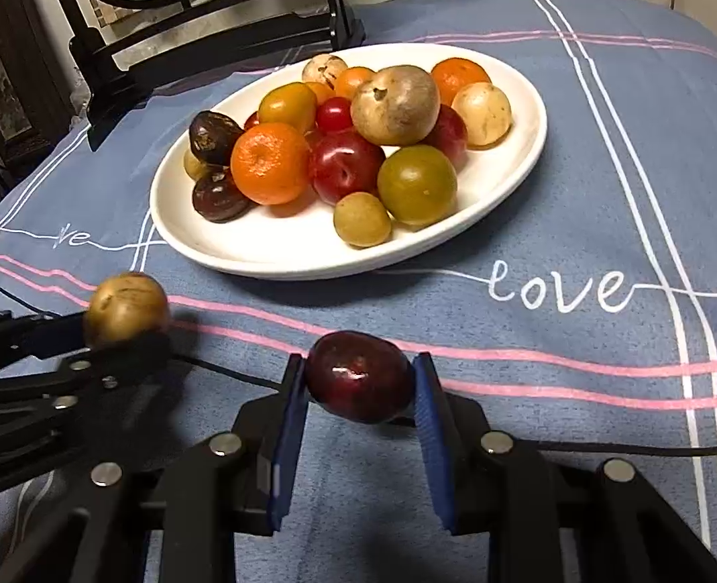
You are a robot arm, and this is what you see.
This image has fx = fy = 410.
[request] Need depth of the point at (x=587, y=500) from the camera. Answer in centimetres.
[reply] 6.7 cm
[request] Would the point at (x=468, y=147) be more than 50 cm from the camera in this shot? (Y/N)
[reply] N
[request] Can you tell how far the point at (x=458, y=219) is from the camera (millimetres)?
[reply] 160 mm
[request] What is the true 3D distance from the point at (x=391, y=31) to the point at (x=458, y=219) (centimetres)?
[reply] 34.4 cm
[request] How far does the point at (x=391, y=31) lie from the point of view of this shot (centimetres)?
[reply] 38.9 cm
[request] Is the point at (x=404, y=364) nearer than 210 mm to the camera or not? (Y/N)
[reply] Y
